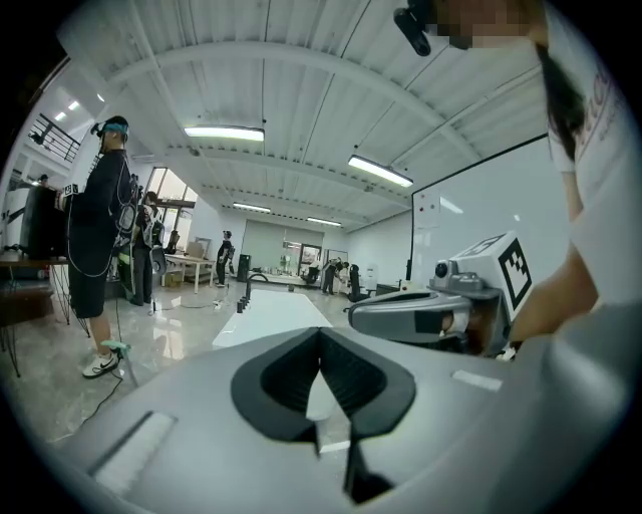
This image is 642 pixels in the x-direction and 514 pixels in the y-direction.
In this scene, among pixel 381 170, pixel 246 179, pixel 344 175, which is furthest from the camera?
pixel 246 179

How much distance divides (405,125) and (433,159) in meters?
0.782

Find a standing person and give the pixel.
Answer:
(101, 232)

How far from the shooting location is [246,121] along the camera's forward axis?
1554mm

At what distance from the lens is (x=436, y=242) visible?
2.750 ft

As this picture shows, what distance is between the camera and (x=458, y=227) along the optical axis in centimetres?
69.0

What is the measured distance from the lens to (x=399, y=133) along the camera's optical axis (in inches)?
58.74

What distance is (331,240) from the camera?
204.87 inches

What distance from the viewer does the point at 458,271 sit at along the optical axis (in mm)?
143

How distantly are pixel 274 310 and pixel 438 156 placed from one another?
9.606 feet

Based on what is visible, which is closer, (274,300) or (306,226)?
(274,300)

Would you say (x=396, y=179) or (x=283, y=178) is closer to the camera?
(x=396, y=179)

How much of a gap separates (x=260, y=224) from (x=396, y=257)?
440.2 centimetres

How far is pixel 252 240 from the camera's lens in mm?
4976

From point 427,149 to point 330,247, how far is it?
3.978 meters

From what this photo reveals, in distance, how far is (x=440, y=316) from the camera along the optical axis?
0.108m

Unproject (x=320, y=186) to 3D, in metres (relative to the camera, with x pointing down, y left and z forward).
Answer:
(-1.597, -0.028, 3.255)

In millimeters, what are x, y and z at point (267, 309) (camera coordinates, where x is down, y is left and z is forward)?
(469, 456, 1256)
